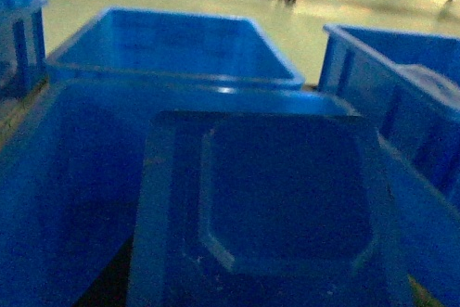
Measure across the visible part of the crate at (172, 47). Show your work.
True size ≈ 31.9 cm
Edge pixels: (64, 44), (278, 51)
Size in pixels = √((278 - 64)² + (51 - 44)²) = 214 px
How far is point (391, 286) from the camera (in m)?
0.061
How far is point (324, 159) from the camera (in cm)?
6.9
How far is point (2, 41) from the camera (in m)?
0.620
